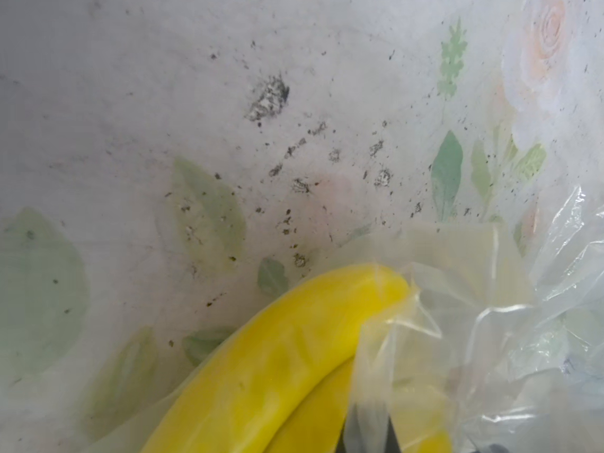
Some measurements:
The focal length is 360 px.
[INFO] the surface at (79, 70) z distance from camera: 10.1 cm
[INFO] camera range to the surface at (416, 177): 18.5 cm
[INFO] closer: the surface at (145, 298) or the surface at (333, 211): the surface at (145, 298)
[INFO] more distant of the surface at (90, 402) / the surface at (304, 240): the surface at (304, 240)
[INFO] depth of the surface at (346, 103): 14.6 cm
